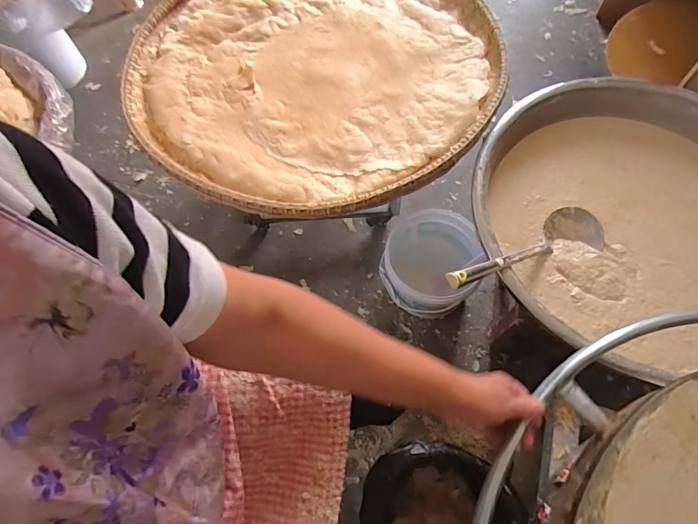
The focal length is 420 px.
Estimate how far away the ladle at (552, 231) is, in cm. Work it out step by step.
Opposite edges: (445, 275), (604, 232)
Actual span ≈ 27.6 cm
Span in the image = √((604 − 445)² + (275 − 232)²) = 165 px
Distance from the camera = focal length × actual span ÷ span in the image = 420 × 27.6 ÷ 165 = 70.3 cm
